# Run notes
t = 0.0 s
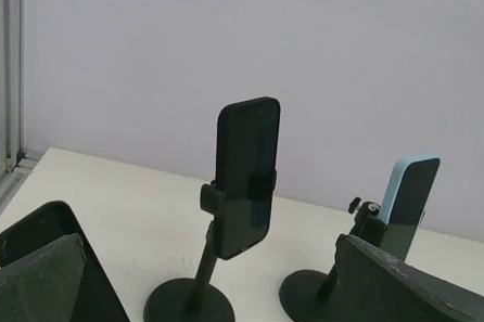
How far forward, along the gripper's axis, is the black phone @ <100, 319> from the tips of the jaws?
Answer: 71 mm.
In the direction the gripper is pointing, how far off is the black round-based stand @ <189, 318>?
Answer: 124 mm.
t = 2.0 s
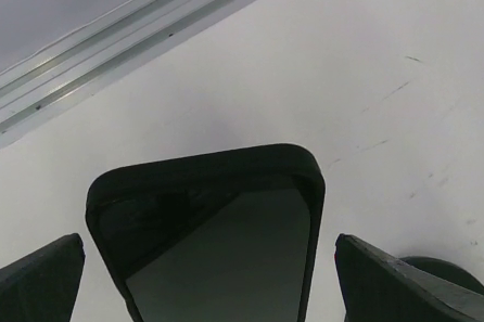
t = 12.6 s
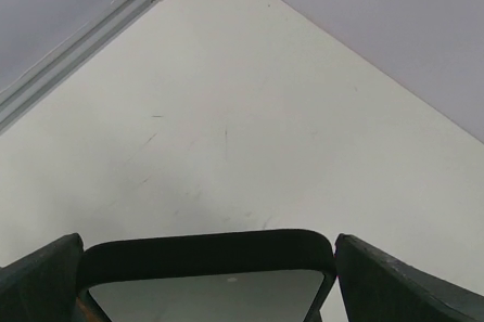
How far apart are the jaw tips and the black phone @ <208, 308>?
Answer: 24 mm.
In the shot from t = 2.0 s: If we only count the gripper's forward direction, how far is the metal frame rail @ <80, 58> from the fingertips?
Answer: 222 mm.
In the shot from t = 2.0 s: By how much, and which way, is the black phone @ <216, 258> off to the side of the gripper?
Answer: Right by 3 mm.
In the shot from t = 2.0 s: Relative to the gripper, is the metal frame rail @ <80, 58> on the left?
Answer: Yes.
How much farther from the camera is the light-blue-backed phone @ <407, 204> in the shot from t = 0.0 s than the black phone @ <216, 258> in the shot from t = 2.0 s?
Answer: 294 mm.
